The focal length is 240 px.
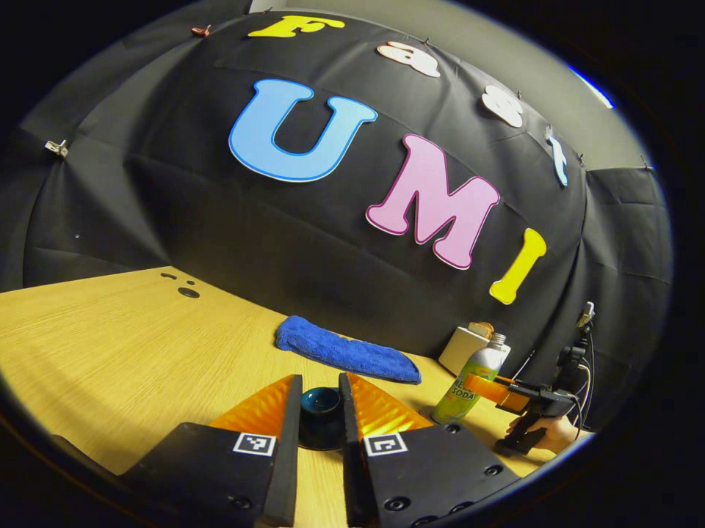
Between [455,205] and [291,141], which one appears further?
[455,205]

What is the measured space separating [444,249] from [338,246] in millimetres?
287

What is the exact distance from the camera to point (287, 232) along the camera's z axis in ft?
1.746

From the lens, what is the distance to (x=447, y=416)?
26.2 centimetres

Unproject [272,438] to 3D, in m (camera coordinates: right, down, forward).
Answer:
(-0.026, 0.072, 0.059)

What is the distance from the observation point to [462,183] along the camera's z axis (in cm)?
59.7

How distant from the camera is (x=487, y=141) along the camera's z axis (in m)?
0.615

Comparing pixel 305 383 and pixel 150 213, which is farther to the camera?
pixel 150 213

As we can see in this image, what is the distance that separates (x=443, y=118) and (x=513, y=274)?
0.615 meters

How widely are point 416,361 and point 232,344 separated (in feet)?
1.669

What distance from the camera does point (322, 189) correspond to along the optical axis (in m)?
0.524

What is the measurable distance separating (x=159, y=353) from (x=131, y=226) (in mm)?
454

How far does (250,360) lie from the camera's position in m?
0.300

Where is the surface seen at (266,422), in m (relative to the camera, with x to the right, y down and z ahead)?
(-0.034, 0.078, 0.075)

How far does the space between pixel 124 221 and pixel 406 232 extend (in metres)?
0.736

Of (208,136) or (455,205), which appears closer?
(208,136)

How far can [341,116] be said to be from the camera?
499 mm

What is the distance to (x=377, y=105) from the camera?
1.711 feet

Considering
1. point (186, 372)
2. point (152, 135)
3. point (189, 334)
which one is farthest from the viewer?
point (152, 135)

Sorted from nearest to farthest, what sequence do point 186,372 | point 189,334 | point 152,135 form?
1. point 186,372
2. point 189,334
3. point 152,135

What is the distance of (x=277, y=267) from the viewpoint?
0.549 metres

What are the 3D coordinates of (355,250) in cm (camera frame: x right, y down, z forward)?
(0.9, -3.7, 56.8)

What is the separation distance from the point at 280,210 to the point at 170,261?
0.358 meters
